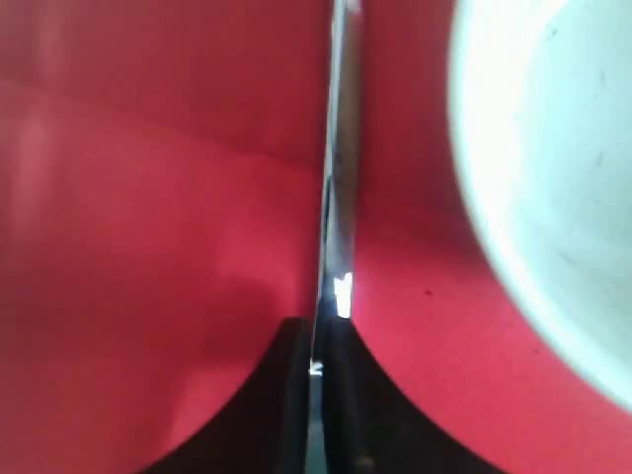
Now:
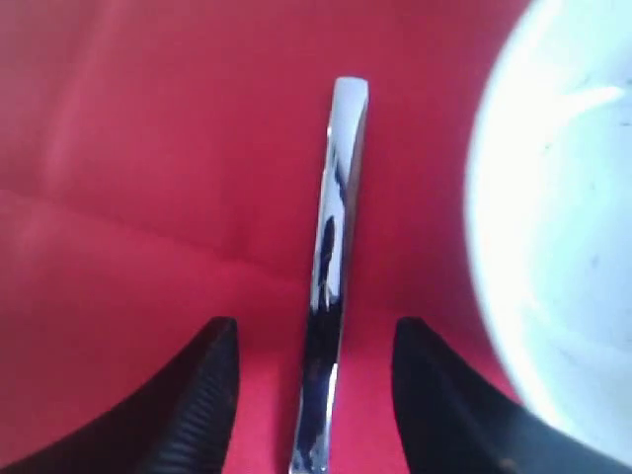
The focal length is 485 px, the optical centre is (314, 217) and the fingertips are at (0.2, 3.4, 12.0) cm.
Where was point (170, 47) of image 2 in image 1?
out of view
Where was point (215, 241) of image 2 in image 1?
[226, 133]
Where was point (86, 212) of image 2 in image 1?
[87, 102]
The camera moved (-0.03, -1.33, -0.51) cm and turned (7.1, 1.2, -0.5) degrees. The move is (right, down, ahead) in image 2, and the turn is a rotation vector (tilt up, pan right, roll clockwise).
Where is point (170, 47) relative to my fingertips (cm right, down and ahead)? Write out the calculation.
Same point in image 1: out of view, so can't triangulate
Depth ≈ 14.0 cm
Right of the camera = (x - centre x) · depth / focal length = (170 - 314) · 14.0 / 485 = -4.2 cm
Down from the camera = (y - centre y) · depth / focal length = (47 - 217) · 14.0 / 485 = -4.9 cm
Offset = (right, down, depth) - fingertips = (-4.2, -4.9, 14.0) - (0.2, 3.4, 12.0) = (-4.4, -8.3, 2.0) cm
Between the fingers? no
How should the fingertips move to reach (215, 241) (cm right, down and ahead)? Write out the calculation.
Same point in image 1: (226, 133)
Lens distortion: small
With the camera's turn undone = (226, 133) rotated by (-7.1, -1.2, 0.5) degrees = (217, 193)
Parallax in y = 193 - 241 = -48 px
Pixels from centre = 193 - 217 = -24 px
Depth = (focal length · move down - pixels from centre · move ahead) / parallax = (485 · (-1.33) - (-24) · (-0.51)) / (-48) = (-645.05 - 12.24) / (-48) = -657.29 / (-48) = 13.7 cm
Right of the camera = (x - centre x) · depth / focal length = (215 - 314) · 13.7 / 485 = -2.8 cm
Down from the camera = (y - centre y) · depth / focal length = (241 - 217) · 13.7 / 485 = 0.7 cm
Offset = (right, down, depth) - fingertips = (-2.8, 0.7, 13.7) - (0.2, 3.4, 12.0) = (-3.0, -2.7, 1.7) cm
Between the fingers? no
